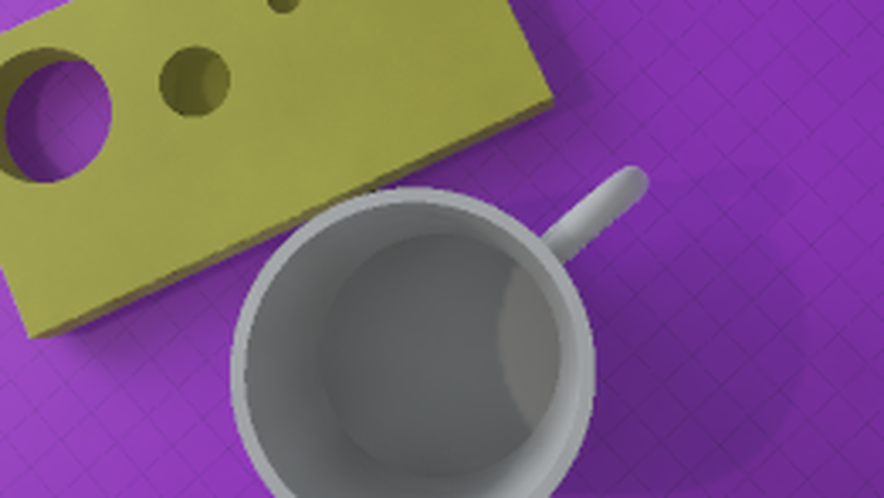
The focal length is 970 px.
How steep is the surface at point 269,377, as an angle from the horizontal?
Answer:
89 deg.
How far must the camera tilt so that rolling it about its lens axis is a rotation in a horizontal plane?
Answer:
6 deg.
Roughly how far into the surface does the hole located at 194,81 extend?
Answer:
1.4 cm.
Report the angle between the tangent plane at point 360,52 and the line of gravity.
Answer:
90 deg.
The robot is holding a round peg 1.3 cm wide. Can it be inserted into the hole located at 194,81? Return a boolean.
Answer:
True
